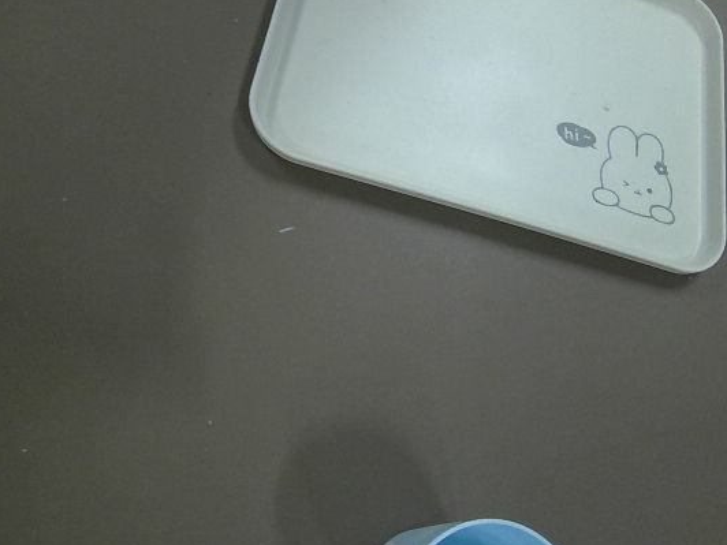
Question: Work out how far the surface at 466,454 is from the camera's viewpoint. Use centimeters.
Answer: About 32.9 cm.

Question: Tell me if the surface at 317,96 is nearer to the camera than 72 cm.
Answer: Yep.

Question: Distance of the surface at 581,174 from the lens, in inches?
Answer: About 15.8 in.

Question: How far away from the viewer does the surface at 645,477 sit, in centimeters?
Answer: About 35.2 cm.

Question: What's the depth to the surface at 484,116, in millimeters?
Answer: About 396 mm.

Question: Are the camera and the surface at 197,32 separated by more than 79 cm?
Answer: Nope.

